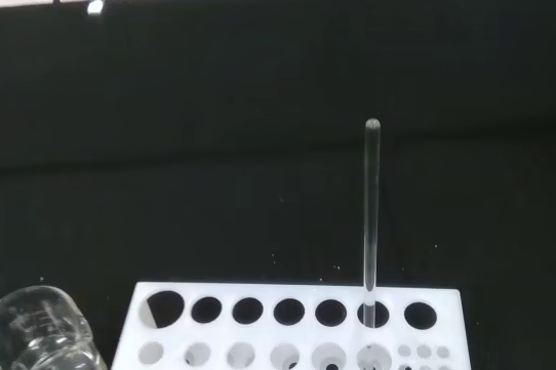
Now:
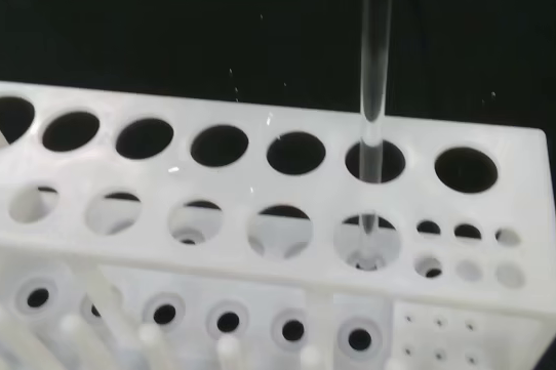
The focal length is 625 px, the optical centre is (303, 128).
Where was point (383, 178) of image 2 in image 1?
[376, 324]
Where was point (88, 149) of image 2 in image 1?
[219, 319]
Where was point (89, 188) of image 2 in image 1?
[225, 343]
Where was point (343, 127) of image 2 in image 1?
[354, 295]
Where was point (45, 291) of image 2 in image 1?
out of view
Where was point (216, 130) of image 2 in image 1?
[285, 301]
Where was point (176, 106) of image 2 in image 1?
[261, 289]
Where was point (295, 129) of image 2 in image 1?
[329, 298]
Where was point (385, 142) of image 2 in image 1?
[376, 302]
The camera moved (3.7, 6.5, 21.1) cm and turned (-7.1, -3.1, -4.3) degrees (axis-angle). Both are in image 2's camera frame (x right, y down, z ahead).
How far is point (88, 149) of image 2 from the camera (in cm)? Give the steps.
Same point in image 1: (219, 319)
Lens distortion: small
Corrected for the turn = (219, 319) rotated by (7.1, 3.1, 4.3) degrees = (244, 231)
Disparity in x = 244 - 88 = 156 px
Pixels from centre = 244 - 303 = -59 px
Depth = (focal length * move right - pixels from centre * move ahead) / disparity = (625 * 3.7 - (-59) * 21.1) / 156 = (2312.5 - (-1244.9)) / 156 = 3557.4 / 156 = 22.8 cm
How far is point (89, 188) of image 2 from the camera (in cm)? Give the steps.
Same point in image 1: (225, 343)
Lens distortion: small
Corrected for the turn = (225, 343) rotated by (7.1, 3.1, 4.3) degrees = (249, 254)
Disparity in x = 249 - 89 = 160 px
Pixels from centre = 249 - 303 = -54 px
Depth = (focal length * move right - pixels from centre * move ahead) / disparity = (625 * 3.7 - (-54) * 21.1) / 160 = (2312.5 - (-1139.4)) / 160 = 3451.9 / 160 = 21.6 cm
